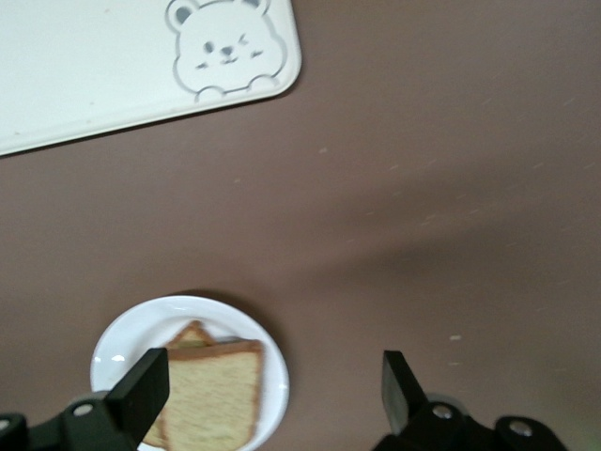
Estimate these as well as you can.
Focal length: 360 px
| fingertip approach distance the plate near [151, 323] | 24.7 cm. |
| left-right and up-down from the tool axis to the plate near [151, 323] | Left by 16.1 cm; down by 8.0 cm. |
